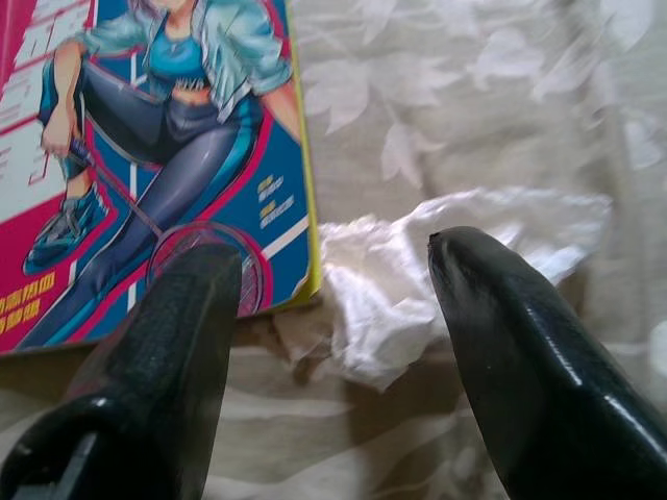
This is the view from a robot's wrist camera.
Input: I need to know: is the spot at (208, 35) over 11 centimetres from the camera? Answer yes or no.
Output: yes
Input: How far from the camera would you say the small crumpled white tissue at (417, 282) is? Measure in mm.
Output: 123 millimetres
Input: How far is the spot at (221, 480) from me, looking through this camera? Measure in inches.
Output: 5 inches
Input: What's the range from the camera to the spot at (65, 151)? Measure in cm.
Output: 17 centimetres
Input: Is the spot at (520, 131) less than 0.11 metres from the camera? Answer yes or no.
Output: no
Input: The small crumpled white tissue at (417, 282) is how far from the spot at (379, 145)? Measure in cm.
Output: 7 centimetres
